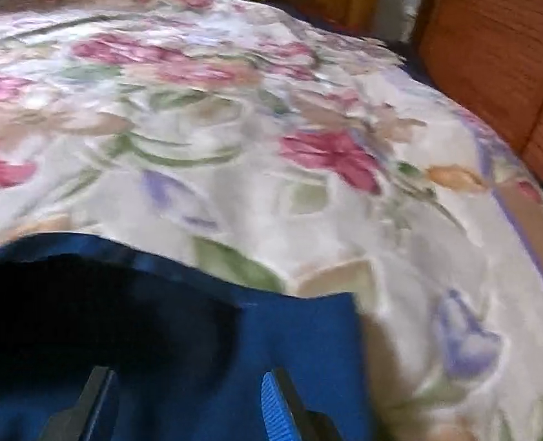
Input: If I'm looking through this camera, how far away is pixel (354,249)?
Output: 322 millimeters
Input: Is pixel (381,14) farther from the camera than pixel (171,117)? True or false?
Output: true
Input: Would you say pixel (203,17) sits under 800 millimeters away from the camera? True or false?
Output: false
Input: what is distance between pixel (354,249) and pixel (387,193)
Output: 122 millimeters
